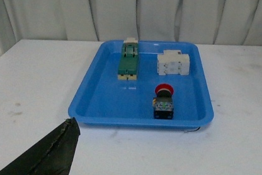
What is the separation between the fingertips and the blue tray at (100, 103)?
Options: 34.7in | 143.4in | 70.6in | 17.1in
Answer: 17.1in
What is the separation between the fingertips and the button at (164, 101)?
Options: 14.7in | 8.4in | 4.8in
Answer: 14.7in
